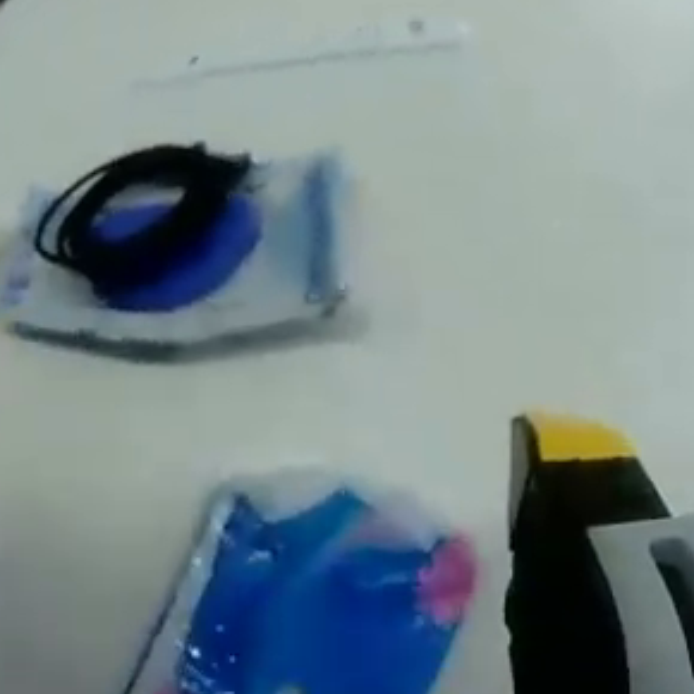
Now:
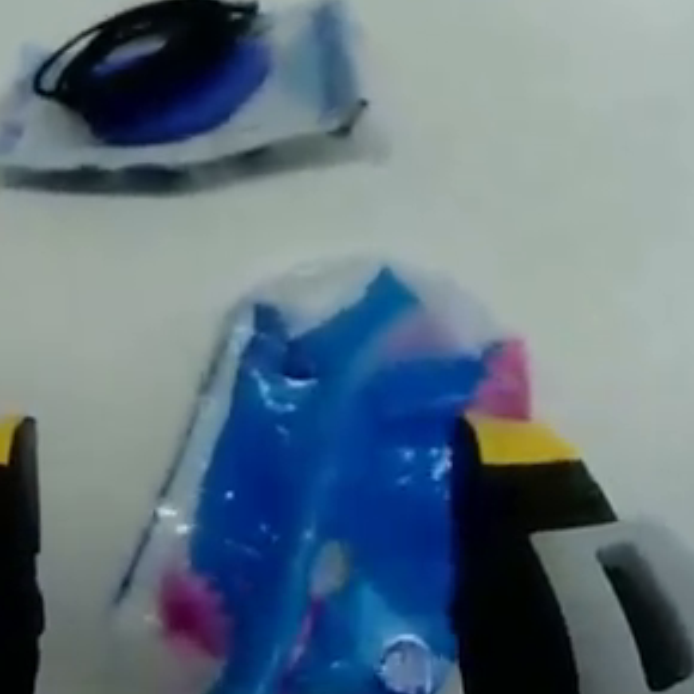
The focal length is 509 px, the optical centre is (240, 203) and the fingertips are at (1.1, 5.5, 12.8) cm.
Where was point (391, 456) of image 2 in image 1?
[353, 618]
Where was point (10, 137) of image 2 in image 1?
[15, 289]
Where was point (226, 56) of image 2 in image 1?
[219, 214]
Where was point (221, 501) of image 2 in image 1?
[202, 647]
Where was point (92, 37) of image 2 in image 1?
[93, 181]
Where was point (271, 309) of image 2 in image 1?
[248, 499]
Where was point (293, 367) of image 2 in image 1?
[267, 544]
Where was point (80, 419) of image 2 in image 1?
[74, 578]
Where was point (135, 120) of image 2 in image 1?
[132, 285]
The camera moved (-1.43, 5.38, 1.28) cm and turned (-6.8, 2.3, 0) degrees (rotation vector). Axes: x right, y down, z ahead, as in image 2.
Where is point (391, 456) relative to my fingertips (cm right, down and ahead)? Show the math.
In image 1: (353, 618)
Lens distortion: too large to triangulate
Depth ≈ 12.8 cm
Right of the camera ≈ 4.3 cm
Down from the camera ≈ 7.3 cm
From the fingertips = (right, down, depth) - fingertips = (4.3, 7.3, 12.8) - (1.1, 5.5, 12.8) = (3.2, 1.8, 0.0) cm
Would the fingertips close on that exact spot? maybe
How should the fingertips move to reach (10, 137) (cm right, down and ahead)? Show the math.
In image 1: (15, 289)
Lens distortion: too large to triangulate
Depth ≈ 26.3 cm
Right of the camera ≈ -12.9 cm
Down from the camera ≈ -3.7 cm
From the fingertips = (right, down, depth) - fingertips = (-12.9, -3.7, 26.3) - (1.1, 5.5, 12.8) = (-14.0, -9.2, 13.5) cm
Would the fingertips close on that exact spot? no
